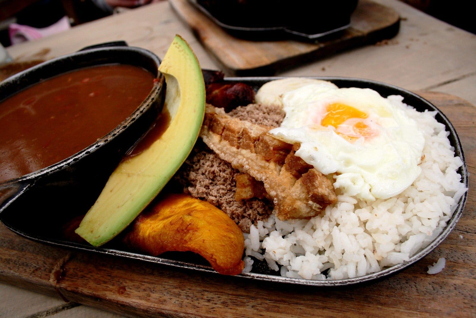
[request] How far should the jaws open to grab the ground beef at <222, 173>? Roughly is fine.
[reply] 7cm
[request] What's the z-distance of the browned meat crust from the camera? Roughly is fine.
[reply] 23cm
